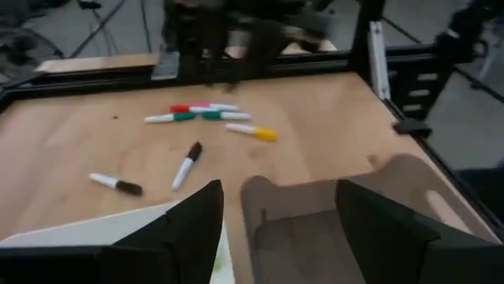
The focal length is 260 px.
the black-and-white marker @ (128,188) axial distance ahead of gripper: 200mm
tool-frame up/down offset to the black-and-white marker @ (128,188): down 114mm
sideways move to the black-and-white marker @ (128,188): left 178mm
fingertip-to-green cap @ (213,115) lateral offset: left 84mm
